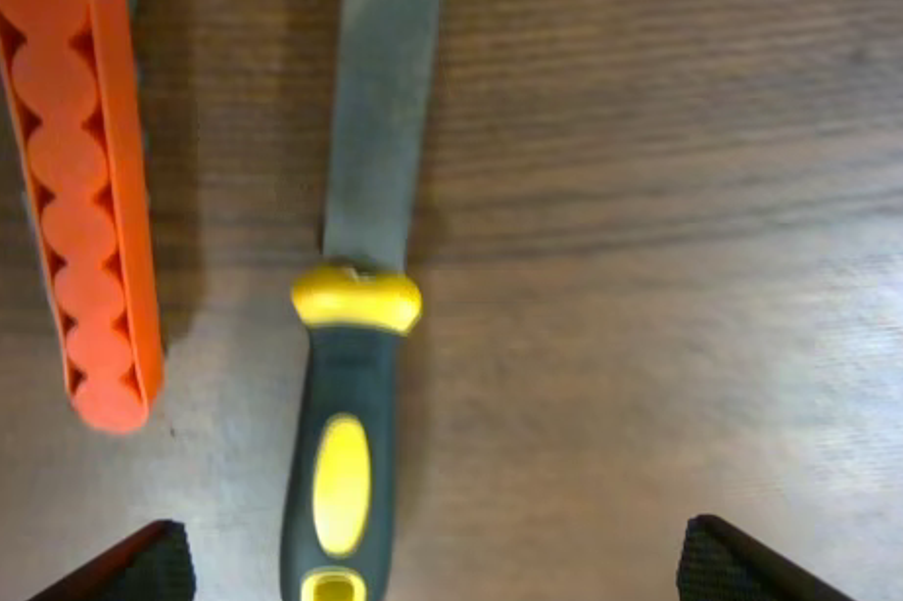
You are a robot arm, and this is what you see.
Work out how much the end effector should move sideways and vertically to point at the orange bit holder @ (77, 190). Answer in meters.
0.062 m left / 0.045 m up
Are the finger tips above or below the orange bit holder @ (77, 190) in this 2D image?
below
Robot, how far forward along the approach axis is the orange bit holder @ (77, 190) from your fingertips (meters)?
0.037 m
